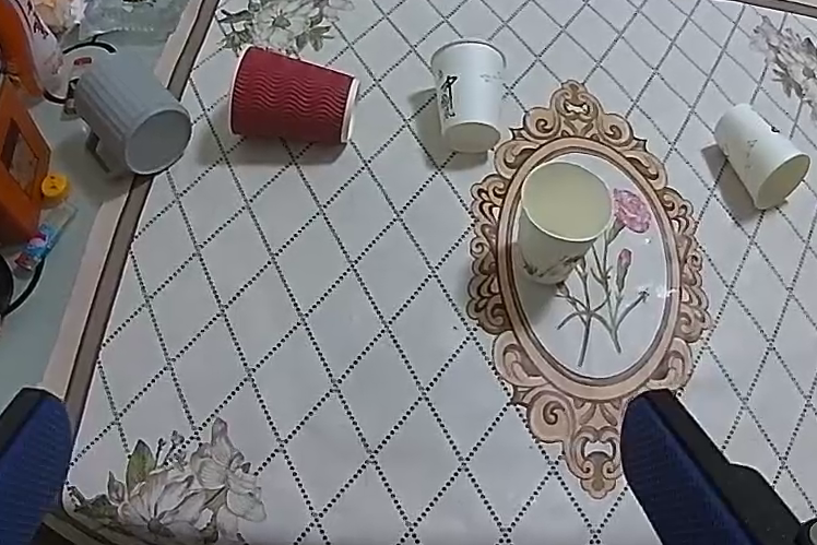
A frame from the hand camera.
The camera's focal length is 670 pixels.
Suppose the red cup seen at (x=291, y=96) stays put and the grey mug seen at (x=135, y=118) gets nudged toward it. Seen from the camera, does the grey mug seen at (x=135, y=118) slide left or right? right
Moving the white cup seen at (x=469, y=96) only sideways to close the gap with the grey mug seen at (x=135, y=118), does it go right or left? left
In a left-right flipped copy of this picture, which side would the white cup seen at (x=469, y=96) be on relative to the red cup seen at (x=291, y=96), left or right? left
